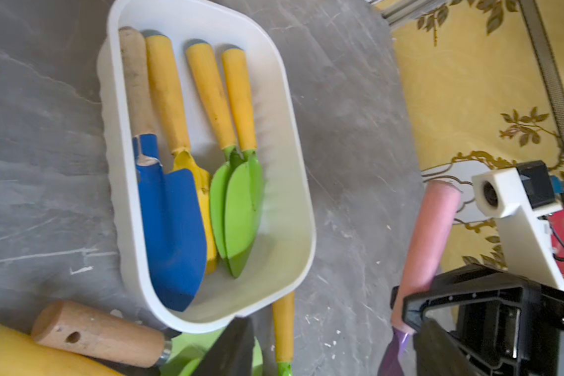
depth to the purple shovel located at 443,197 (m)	0.239
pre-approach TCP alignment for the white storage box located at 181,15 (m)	left: 0.127 and up: 0.054
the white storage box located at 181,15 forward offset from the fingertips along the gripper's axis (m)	0.246
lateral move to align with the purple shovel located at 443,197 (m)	right: 0.084
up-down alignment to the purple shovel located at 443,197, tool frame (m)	down: 0.049
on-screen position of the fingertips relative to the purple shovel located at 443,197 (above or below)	below
